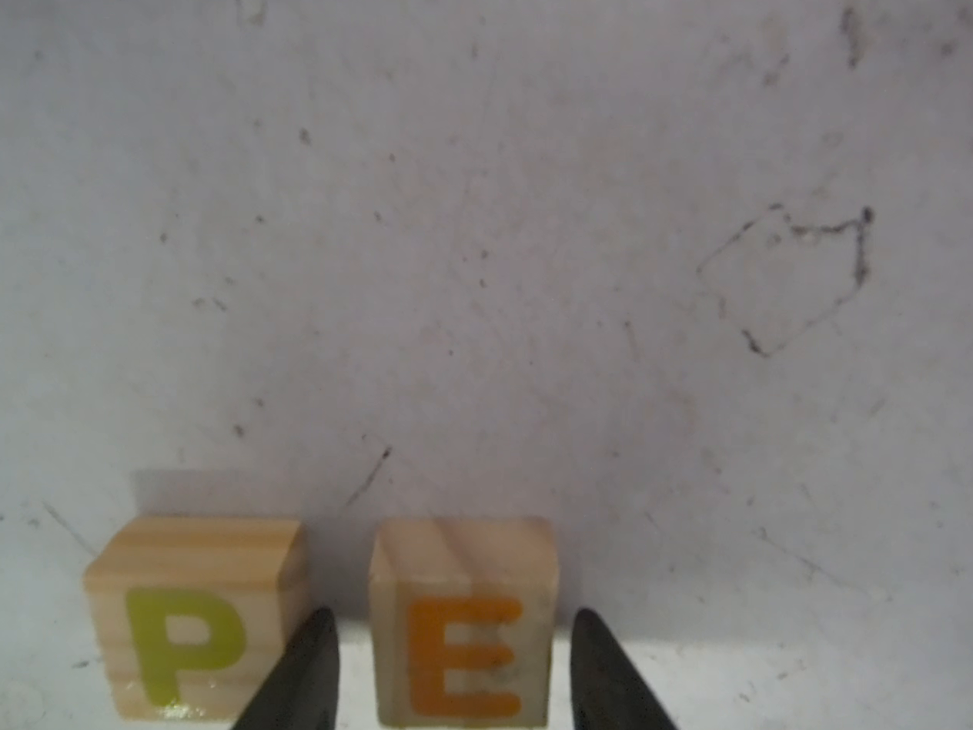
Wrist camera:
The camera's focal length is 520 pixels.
Operator question: how far should I jog the arm left/right and up/down to center on the block seen at column 465, row 578 in inches? Answer: 0 in to the right; 1 in up
